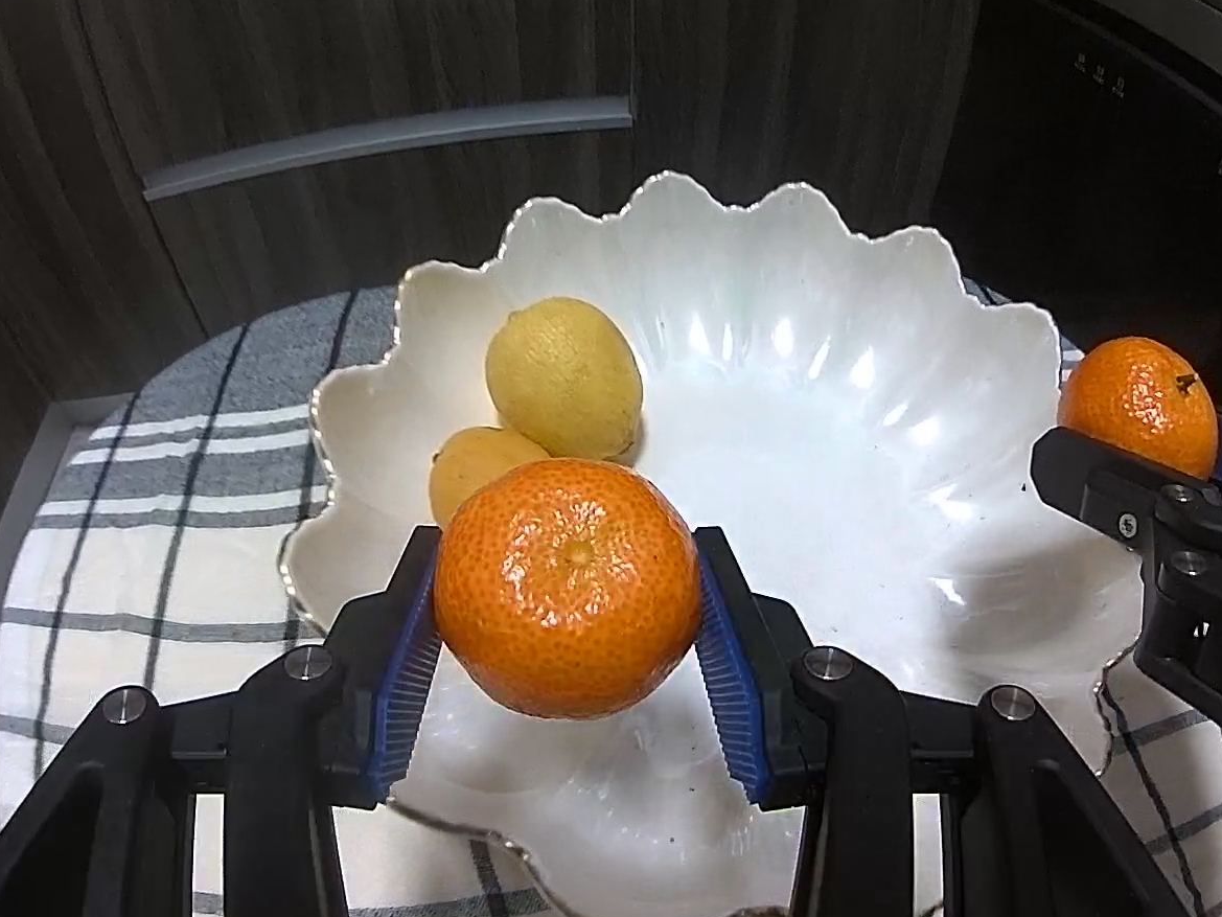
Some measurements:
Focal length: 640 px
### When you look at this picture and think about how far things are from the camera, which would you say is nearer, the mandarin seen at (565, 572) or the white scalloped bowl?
I'd say the mandarin.

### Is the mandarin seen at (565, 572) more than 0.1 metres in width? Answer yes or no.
No.

